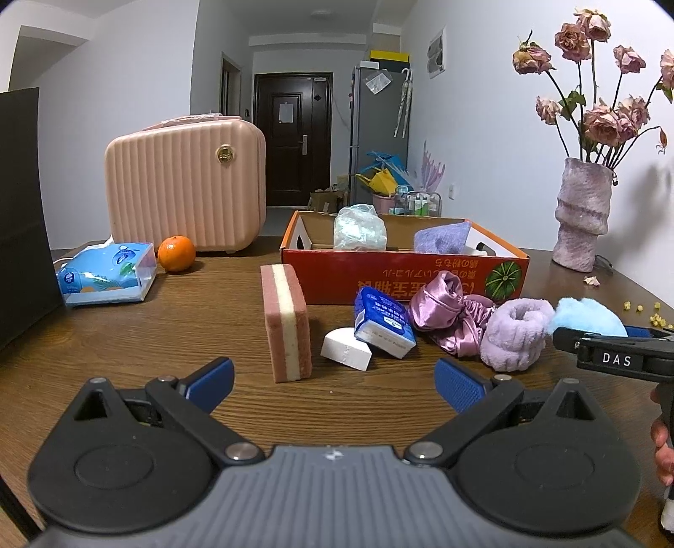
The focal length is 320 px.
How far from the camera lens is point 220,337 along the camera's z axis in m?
0.311

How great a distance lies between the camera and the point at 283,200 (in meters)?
4.780

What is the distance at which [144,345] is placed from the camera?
0.283 metres

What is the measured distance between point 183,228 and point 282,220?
350.6 cm

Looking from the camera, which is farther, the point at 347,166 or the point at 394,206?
the point at 347,166

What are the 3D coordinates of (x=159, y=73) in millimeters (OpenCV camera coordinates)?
(-1556, -1848, 2013)

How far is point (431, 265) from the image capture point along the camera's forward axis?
0.361 m

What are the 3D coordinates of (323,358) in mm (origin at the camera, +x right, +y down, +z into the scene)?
(-11, 71, 286)

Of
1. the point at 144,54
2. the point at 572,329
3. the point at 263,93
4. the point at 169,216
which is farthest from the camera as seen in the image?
the point at 263,93

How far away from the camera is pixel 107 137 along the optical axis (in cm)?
218.3

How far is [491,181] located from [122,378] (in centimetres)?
156.2

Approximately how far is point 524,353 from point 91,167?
3506 millimetres

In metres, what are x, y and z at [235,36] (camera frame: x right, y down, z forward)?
(-1.237, -3.033, 2.868)

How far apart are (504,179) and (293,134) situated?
3868mm

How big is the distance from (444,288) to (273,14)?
13.652 feet

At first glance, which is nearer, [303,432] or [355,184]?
[303,432]

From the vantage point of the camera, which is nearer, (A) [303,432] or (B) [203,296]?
(A) [303,432]

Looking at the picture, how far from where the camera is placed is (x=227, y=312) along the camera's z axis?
35.8 cm

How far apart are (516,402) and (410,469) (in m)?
0.047

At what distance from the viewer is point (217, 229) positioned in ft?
1.665

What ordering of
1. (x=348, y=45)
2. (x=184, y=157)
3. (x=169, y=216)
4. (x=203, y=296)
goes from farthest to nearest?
1. (x=348, y=45)
2. (x=169, y=216)
3. (x=184, y=157)
4. (x=203, y=296)

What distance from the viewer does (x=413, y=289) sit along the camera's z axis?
37.6 cm

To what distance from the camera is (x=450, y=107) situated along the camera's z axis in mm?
1719
